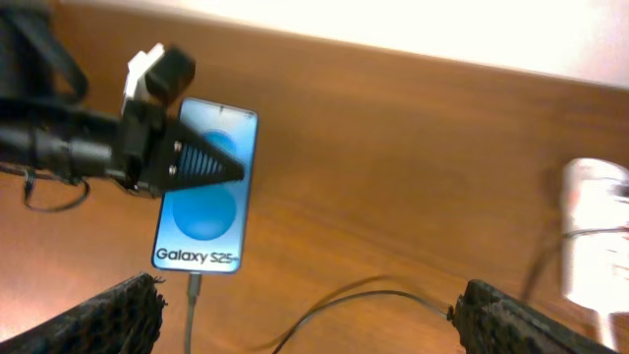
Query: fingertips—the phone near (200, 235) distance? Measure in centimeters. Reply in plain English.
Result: The phone near (200, 235) is located 21.6 cm from the end effector's fingertips.
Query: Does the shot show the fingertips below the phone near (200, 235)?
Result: Yes.
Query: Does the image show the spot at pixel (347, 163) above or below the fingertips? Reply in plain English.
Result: In the image, the spot at pixel (347, 163) is above the fingertips.
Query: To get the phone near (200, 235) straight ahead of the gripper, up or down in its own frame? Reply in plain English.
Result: In gripper coordinates, the vertical direction toward the phone near (200, 235) is down.
